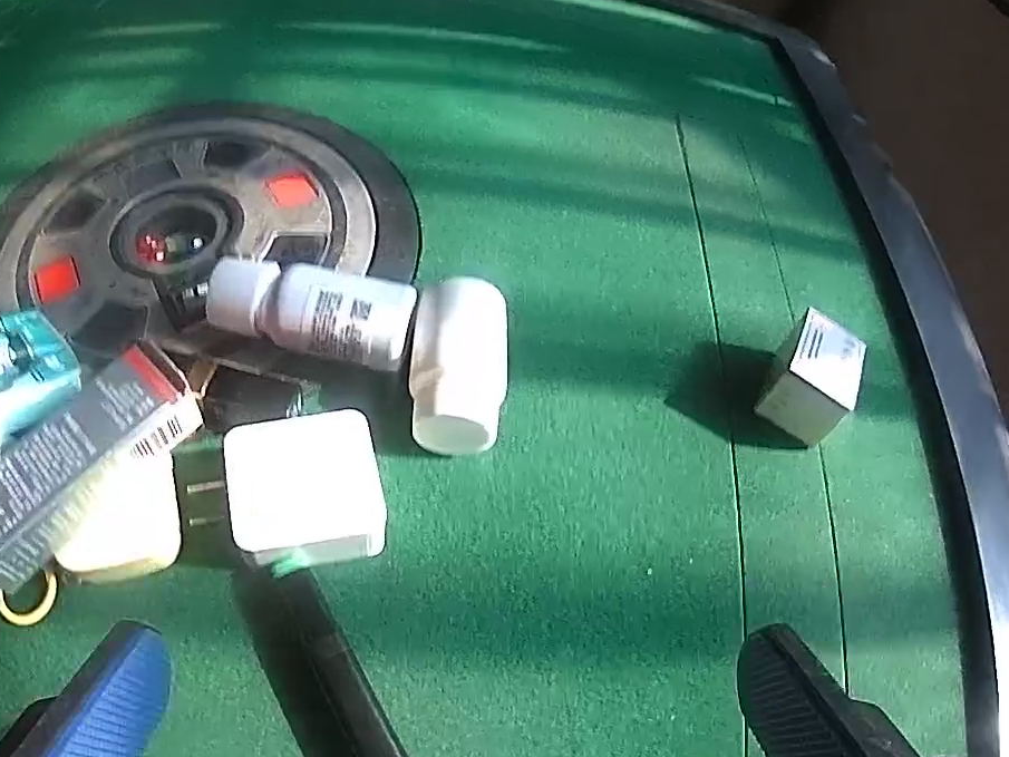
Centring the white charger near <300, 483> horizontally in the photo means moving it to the right.
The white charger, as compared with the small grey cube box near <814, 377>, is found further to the left in the image.
